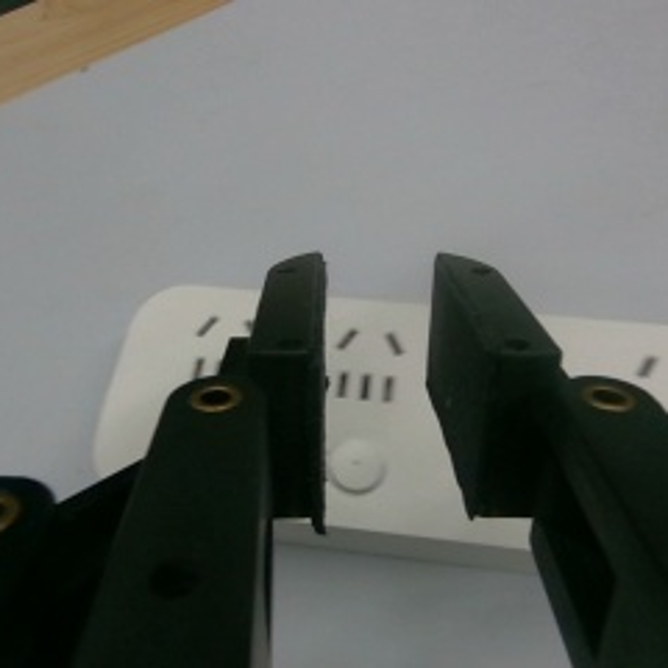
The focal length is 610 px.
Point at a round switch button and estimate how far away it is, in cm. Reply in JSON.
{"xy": [354, 466], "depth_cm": 15.9}
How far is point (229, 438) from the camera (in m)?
0.07
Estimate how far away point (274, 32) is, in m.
0.29
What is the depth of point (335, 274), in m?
0.23
